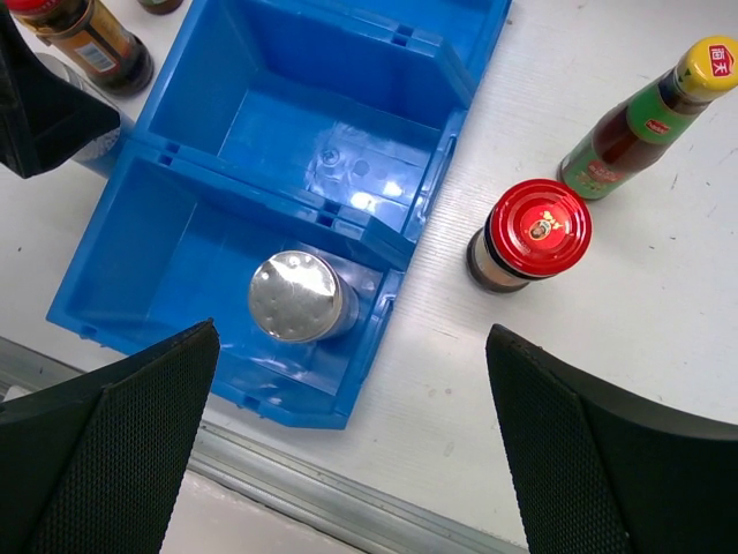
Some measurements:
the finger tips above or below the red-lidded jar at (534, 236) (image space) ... Below
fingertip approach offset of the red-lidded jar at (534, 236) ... 13.1 centimeters
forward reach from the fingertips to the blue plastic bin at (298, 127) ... 32.8 centimeters
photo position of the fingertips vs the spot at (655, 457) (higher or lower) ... Higher
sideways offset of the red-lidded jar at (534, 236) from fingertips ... Right: 11.4 centimeters
